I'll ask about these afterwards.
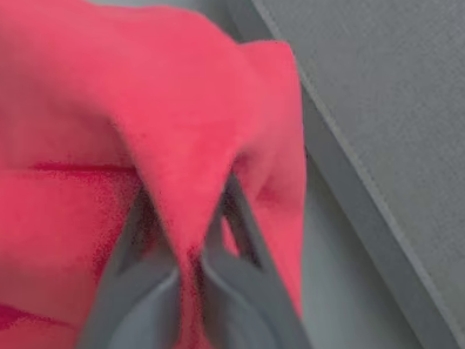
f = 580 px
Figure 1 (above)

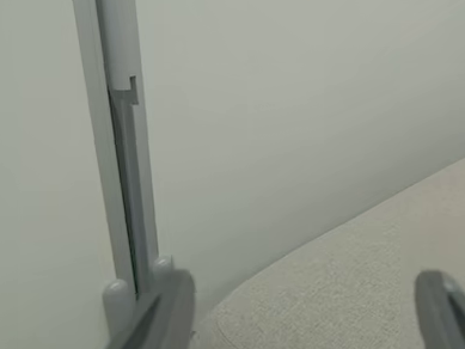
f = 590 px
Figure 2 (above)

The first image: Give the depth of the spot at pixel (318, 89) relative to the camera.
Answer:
~18.3 in
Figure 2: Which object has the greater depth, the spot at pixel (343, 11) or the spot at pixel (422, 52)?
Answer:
The spot at pixel (422, 52)
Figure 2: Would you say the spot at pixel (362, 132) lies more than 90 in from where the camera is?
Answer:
No
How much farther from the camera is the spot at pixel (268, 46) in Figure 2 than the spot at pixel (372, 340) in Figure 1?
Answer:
13.7 in
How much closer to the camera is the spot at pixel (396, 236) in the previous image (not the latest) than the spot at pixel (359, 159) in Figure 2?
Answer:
27.4 in
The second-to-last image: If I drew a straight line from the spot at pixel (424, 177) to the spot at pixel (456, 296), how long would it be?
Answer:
~3.4 in
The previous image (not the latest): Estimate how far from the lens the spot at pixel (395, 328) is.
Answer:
~21.5 in
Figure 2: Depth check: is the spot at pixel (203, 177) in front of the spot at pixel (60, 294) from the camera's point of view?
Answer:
No
